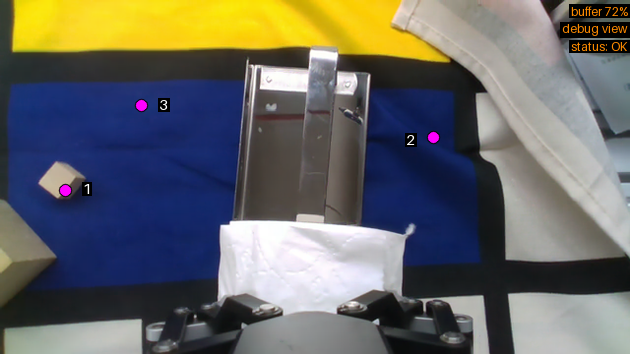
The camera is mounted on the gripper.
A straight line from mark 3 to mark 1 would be 3.3 inches long.
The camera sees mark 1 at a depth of 12.8 inches.
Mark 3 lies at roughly 14.0 inches from the camera.
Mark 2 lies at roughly 14.6 inches from the camera.
